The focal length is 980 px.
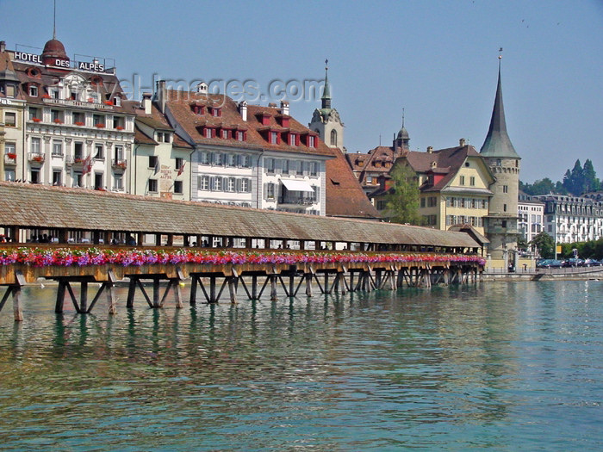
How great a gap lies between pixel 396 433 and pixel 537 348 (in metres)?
14.8

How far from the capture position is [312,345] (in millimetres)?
31703

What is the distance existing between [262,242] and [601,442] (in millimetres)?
58856

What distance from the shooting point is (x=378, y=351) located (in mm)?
30203

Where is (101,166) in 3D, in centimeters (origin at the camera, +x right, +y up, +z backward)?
(-1466, 435, -7188)

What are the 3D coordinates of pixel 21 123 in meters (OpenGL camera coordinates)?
(-19.13, 7.01, -67.19)

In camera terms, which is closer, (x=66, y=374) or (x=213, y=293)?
(x=66, y=374)

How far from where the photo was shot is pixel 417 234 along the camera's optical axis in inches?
2879

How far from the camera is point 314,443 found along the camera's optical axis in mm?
17922

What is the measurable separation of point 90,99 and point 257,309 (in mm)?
30670

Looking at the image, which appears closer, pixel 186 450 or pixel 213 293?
pixel 186 450

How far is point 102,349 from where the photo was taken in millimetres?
29391

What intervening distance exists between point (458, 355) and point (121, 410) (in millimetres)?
12670

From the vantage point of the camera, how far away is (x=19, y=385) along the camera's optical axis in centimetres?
2300

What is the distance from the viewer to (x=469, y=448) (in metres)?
17.9

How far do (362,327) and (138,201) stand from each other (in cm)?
1178

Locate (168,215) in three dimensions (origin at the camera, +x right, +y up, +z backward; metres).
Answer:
(-5.98, 0.46, -44.12)

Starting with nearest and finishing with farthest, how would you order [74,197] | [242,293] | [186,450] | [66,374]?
[186,450] < [66,374] < [74,197] < [242,293]

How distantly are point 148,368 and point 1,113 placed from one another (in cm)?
4478

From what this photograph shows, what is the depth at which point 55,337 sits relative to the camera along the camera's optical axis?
32.4 meters

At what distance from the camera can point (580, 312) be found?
2005 inches

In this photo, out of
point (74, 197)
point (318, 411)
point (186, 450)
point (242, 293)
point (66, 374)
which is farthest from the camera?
point (242, 293)

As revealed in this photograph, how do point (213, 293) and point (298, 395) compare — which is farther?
point (213, 293)
